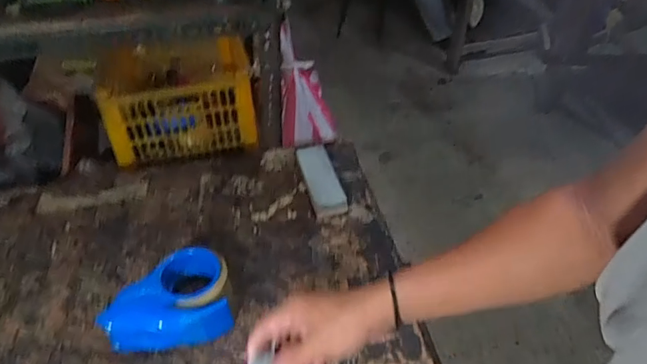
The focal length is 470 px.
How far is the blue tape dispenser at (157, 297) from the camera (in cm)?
61.3
